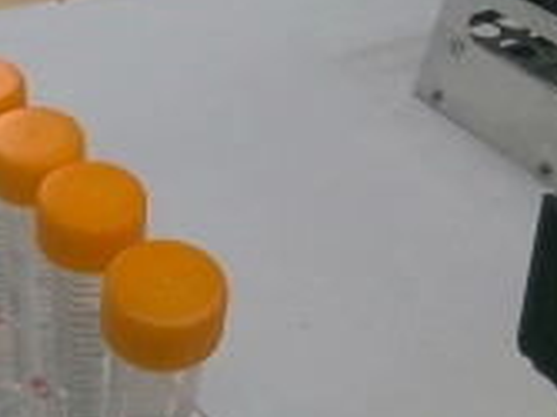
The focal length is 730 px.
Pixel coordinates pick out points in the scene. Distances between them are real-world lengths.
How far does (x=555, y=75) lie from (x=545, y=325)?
28.8 centimetres

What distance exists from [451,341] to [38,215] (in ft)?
0.648

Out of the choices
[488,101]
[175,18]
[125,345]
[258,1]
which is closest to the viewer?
[125,345]

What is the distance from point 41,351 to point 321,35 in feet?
1.122

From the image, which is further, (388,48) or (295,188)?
(388,48)

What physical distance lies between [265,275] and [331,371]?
0.050 m

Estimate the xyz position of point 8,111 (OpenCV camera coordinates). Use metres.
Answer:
(-0.059, -0.021, 0.152)

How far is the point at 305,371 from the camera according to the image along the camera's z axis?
10.29 inches

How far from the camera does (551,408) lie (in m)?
0.270

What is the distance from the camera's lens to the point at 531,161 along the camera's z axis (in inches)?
14.92

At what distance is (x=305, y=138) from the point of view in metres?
0.374

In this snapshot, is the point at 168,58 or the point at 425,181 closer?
the point at 425,181

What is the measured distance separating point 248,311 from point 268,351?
20 mm

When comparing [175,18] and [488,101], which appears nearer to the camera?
[488,101]

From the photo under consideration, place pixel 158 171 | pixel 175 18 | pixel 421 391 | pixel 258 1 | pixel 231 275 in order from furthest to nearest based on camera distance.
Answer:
pixel 258 1, pixel 175 18, pixel 158 171, pixel 231 275, pixel 421 391

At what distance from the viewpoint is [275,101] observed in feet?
1.294

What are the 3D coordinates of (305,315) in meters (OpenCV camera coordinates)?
(0.009, 0.041, 0.282)

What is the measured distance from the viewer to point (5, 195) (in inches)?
5.48

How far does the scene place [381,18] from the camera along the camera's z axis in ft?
1.621

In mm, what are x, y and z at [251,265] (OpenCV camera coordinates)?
(-12, 23, 297)

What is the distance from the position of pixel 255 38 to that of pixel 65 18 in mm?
116

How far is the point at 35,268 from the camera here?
0.505ft

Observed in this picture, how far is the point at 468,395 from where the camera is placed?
268 millimetres
